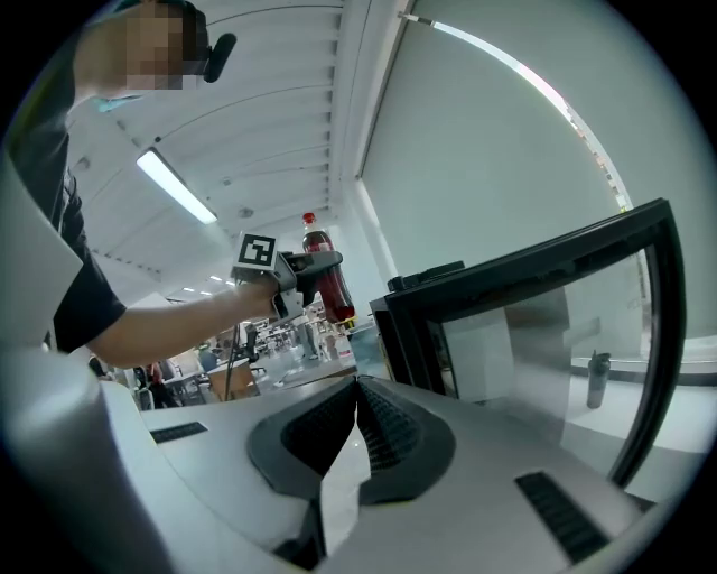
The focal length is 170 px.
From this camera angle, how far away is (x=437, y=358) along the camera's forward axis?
6.43 inches

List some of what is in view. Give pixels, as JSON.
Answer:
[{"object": "door", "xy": [538, 338]}]

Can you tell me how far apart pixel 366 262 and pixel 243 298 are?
197.5 centimetres

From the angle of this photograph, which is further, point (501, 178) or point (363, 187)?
point (363, 187)

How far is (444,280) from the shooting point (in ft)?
0.462

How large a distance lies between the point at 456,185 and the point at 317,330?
3.699 metres

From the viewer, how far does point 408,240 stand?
1.491m

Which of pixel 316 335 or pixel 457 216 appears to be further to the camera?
pixel 316 335

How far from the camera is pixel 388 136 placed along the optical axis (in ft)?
3.845

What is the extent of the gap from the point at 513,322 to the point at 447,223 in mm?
1056

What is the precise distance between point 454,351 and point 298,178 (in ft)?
8.849

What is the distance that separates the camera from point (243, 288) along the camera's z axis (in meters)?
0.260

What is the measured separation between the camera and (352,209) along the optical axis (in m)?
2.027

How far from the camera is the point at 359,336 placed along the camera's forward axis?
1706 millimetres

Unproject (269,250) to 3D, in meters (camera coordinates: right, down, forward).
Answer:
(-0.149, -0.065, 0.262)

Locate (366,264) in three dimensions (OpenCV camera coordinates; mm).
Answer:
(113, -328, 2183)

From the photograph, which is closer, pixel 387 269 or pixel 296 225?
pixel 387 269

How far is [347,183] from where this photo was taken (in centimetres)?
204.1
